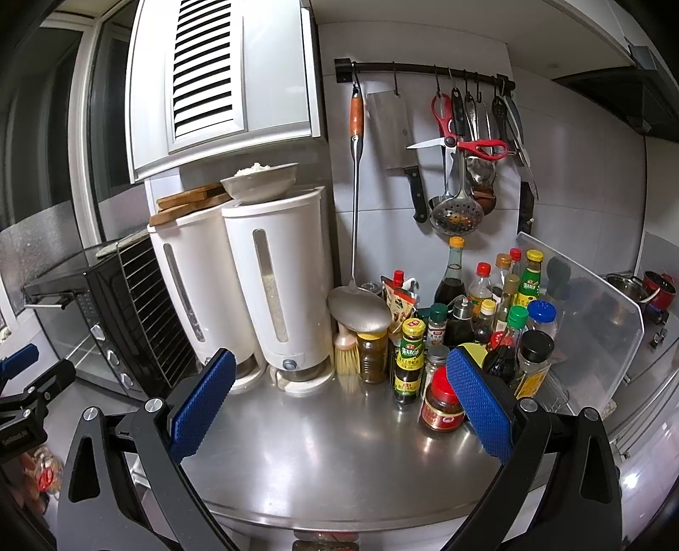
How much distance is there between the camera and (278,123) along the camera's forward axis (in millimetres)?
387

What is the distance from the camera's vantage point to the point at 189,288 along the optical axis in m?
0.403

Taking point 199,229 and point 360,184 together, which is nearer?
point 199,229

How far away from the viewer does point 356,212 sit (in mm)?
413

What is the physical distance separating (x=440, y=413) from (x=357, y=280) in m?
0.338

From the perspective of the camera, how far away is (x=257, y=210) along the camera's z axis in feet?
1.144

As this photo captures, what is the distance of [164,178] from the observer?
0.615m

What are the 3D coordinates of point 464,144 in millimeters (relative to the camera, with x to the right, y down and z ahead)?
(232, -246, 393)

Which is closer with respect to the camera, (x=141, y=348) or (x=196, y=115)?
(x=196, y=115)

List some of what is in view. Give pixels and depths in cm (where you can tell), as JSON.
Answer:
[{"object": "red-lidded jar", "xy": [441, 407], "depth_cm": 35.8}, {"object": "ladle", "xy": [358, 313], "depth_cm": 44.5}, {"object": "clear splash guard", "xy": [593, 323]}]

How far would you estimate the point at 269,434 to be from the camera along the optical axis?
41.8 centimetres

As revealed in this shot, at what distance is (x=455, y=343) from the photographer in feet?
1.533

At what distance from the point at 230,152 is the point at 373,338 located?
0.438 m

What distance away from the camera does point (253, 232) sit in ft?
1.187

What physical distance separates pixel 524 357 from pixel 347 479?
34.3cm

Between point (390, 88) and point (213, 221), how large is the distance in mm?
416

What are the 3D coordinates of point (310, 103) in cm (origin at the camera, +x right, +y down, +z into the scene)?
(-4.7, -29.5, 36.8)

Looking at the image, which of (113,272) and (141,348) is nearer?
(113,272)
